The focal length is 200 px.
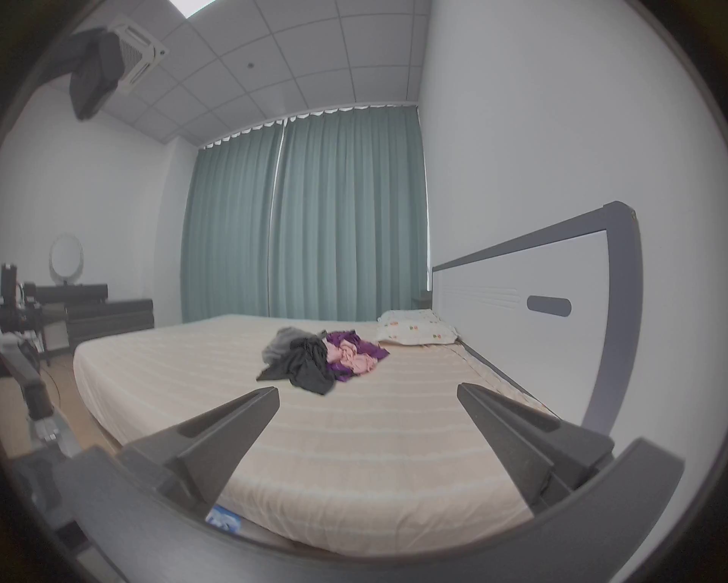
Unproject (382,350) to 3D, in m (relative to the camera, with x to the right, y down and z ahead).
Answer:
(0.081, 0.245, 0.808)

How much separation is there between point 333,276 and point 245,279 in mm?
1096

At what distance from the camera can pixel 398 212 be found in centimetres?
190.5

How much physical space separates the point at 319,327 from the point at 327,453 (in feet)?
3.67

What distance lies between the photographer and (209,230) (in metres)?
2.15

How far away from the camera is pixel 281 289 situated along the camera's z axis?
2065 mm

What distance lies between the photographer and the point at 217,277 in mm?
2154

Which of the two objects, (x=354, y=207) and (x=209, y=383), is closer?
(x=209, y=383)

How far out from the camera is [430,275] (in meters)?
1.82

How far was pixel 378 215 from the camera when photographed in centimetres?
192.5

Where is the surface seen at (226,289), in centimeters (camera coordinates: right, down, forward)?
(-169.6, -3.7, 214.3)

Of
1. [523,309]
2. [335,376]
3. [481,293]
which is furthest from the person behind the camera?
[481,293]

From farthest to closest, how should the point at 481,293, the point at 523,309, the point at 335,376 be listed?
1. the point at 481,293
2. the point at 335,376
3. the point at 523,309

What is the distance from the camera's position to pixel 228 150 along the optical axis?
6.834 feet

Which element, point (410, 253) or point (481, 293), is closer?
point (481, 293)

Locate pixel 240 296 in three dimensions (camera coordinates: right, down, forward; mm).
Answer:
(-1479, 55, 2125)

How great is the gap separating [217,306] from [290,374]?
2.26m

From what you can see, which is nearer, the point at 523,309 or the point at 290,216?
the point at 523,309

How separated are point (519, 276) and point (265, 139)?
3028mm

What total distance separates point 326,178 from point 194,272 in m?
2.19

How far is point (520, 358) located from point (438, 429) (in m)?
0.32

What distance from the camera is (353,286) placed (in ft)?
6.51

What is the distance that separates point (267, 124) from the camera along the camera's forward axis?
2.01 metres
